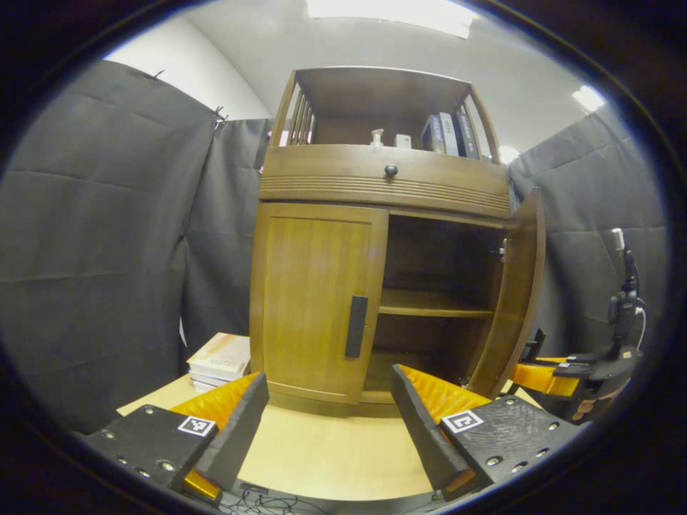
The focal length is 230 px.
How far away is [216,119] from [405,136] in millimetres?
1176

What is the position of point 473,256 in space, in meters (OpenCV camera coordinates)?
(0.395, -0.005, 0.614)

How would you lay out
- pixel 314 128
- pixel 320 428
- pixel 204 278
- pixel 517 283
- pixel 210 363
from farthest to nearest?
pixel 204 278 > pixel 314 128 > pixel 210 363 > pixel 320 428 > pixel 517 283

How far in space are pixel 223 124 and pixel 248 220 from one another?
2.586 feet

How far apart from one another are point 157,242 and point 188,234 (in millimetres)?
205

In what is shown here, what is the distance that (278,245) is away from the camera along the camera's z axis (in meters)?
0.483

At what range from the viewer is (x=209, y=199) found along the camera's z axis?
0.988 metres

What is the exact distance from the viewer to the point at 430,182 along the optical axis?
0.447 metres

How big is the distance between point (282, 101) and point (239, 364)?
0.900 metres

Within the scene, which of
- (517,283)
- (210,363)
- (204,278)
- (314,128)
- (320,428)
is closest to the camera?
(517,283)

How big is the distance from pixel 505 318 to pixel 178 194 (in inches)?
52.48

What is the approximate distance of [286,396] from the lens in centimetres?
59.5

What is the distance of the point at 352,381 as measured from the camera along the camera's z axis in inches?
19.24

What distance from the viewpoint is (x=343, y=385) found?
49.2cm

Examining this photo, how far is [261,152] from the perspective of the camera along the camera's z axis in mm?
1069

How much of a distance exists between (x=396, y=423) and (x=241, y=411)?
0.653 m

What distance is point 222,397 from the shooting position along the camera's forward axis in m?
0.095

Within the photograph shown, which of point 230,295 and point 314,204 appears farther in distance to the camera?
point 230,295

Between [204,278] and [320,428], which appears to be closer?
[320,428]

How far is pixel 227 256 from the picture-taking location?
994 mm

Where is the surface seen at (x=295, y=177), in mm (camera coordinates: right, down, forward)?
(-104, -204, 477)

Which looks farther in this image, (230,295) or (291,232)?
(230,295)

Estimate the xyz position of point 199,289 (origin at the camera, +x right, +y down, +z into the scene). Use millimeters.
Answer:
(-703, 178, 950)
